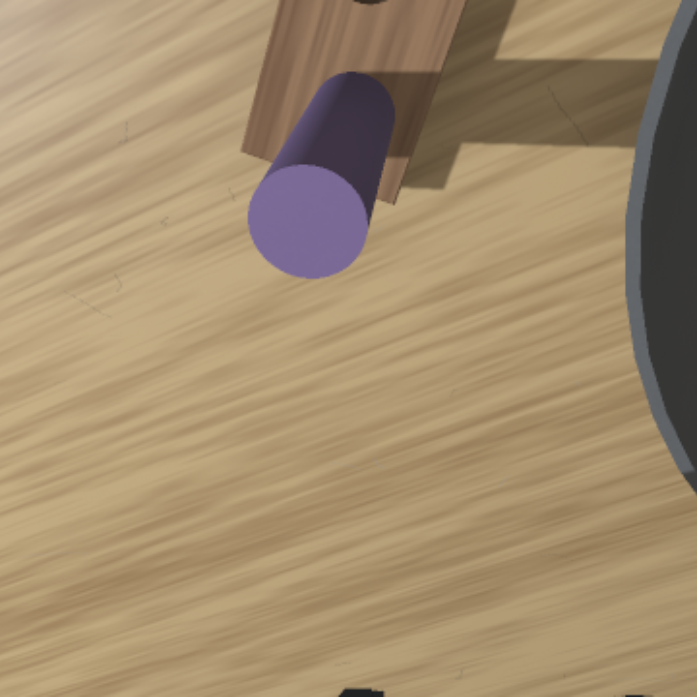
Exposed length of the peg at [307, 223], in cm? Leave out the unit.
6.2
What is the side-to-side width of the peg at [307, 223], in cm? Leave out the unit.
1.7
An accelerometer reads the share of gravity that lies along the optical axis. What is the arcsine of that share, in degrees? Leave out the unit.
60
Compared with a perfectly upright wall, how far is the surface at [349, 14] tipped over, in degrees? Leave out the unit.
89
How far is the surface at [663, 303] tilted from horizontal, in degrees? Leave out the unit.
63
